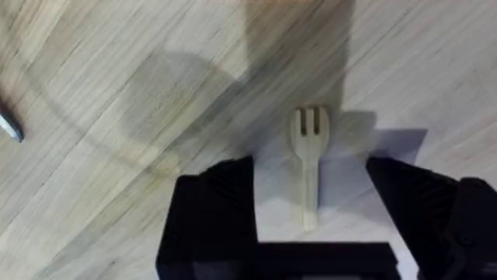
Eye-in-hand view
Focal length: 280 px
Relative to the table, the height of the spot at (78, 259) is 0.0cm.
